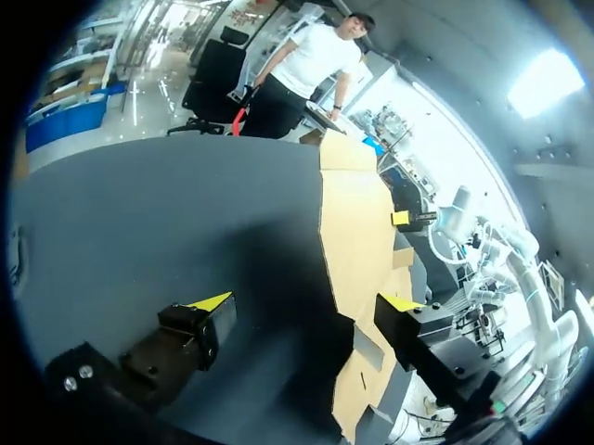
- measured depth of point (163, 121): 1312 millimeters.
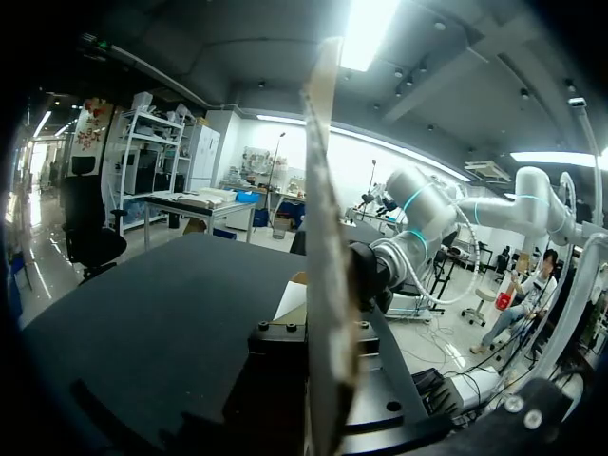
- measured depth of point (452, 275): 3408 millimeters.
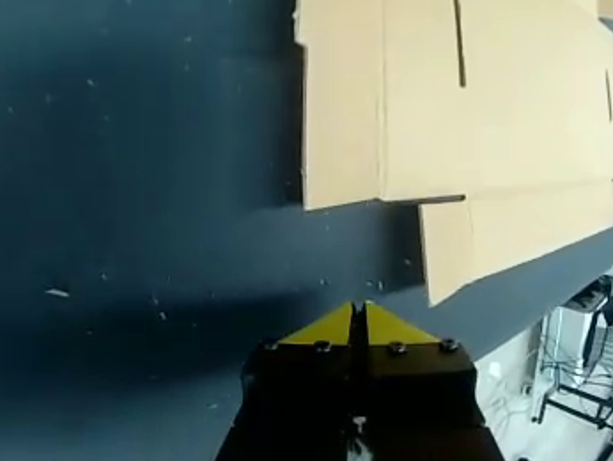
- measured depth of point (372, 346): 83 millimeters.
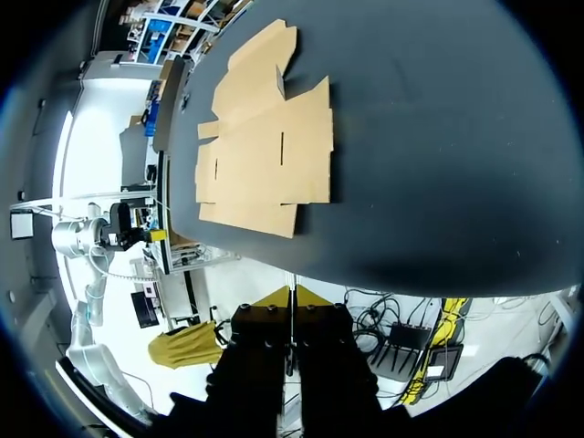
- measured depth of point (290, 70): 213 millimeters.
